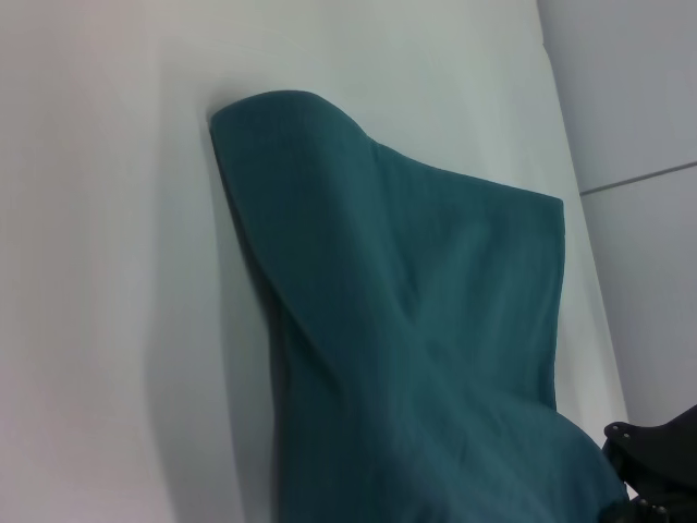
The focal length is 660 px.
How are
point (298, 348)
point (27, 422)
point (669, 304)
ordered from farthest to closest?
point (669, 304), point (298, 348), point (27, 422)

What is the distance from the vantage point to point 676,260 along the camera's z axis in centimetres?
83.8

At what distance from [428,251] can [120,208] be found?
14.3cm

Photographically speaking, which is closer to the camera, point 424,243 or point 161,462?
point 161,462

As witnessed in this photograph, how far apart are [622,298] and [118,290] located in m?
0.796

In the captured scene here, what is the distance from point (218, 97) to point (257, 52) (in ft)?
0.144

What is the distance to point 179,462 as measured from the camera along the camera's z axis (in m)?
0.208

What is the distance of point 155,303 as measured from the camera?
21.5 centimetres

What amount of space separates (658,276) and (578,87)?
27.2 centimetres

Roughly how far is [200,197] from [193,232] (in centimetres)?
1.5

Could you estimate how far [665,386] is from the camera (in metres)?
0.843

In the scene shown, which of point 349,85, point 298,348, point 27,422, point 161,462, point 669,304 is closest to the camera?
point 27,422

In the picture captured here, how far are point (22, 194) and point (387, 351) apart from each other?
0.396ft

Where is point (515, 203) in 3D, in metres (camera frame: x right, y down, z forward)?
(0.097, -0.035, 0.371)

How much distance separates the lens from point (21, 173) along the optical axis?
18.6 cm

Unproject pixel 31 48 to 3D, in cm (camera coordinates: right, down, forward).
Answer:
(-9.2, -6.5, 19.8)

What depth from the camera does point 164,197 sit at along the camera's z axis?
0.230m

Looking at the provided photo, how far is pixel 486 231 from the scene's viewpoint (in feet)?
1.140

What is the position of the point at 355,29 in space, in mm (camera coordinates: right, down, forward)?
(8, -140, 395)

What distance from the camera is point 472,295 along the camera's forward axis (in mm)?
323

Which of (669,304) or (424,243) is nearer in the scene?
(424,243)

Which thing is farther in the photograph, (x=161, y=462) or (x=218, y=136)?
(x=218, y=136)

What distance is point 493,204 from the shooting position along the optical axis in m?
0.358
